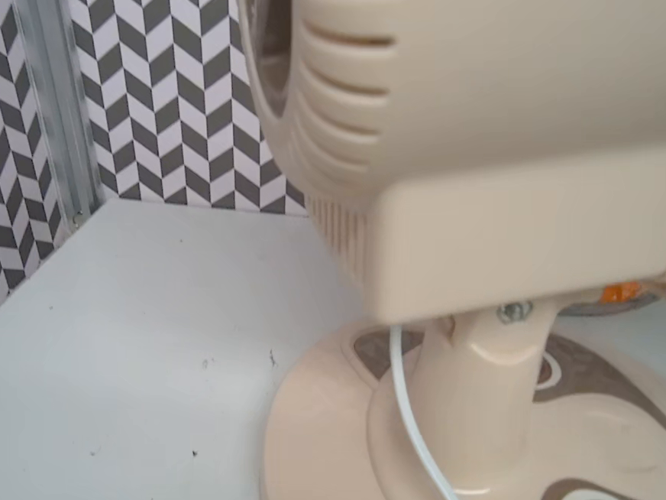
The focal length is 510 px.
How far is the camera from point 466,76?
10.1cm

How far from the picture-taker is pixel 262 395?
11.55 inches

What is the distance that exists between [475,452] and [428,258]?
12.1cm

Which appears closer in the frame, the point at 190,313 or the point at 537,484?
the point at 537,484

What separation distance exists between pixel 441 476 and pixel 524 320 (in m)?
0.073

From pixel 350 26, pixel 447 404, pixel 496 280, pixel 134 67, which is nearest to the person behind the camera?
pixel 350 26

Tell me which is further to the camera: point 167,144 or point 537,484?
point 167,144

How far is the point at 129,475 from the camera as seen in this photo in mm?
236

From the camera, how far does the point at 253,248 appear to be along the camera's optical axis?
16.98 inches

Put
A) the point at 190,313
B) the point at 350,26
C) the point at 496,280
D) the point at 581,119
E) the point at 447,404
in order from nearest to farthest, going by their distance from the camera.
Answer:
the point at 350,26 → the point at 581,119 → the point at 496,280 → the point at 447,404 → the point at 190,313

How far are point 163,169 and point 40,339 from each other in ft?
0.777

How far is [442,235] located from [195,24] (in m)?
0.386

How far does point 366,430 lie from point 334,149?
18.5 cm

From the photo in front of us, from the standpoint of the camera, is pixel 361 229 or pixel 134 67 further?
pixel 134 67

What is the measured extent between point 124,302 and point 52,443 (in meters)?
0.124

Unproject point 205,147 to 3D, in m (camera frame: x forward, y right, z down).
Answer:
(0.492, -0.127, -0.094)

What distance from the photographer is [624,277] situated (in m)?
0.155

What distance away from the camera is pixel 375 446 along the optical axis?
0.250 meters

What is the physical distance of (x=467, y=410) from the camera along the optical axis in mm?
209

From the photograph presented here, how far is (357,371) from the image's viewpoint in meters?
0.294

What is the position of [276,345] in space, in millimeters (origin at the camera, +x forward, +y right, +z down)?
(332, -38, 58)

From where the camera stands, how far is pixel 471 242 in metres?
0.133

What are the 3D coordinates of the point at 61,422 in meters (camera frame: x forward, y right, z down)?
(0.258, -0.151, 0.091)
